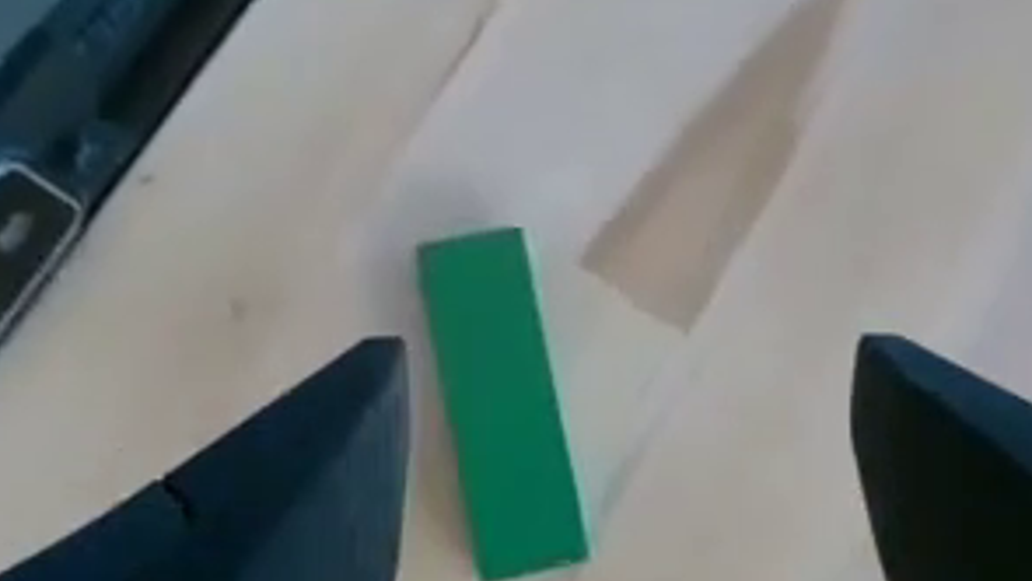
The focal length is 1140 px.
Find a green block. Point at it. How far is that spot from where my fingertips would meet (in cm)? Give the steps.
Where the fingertips would meet: pixel (647, 383), depth: about 10.9 cm
Green block: pixel (505, 407), depth: about 25.1 cm
Forward = object depth - fingertip depth = 25.1 - 10.9 = 14.2 cm
Right of the fingertips: about -1.8 cm
Down from the fingertips: about 3.0 cm
Distance = sqrt(forward^2 + right^2 + down^2) = sqrt(14.2^2 + (-1.8)^2 + 3.0^2) = 14.6 cm
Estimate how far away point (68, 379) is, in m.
0.26
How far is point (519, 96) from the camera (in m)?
0.28
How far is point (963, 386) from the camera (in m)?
0.09
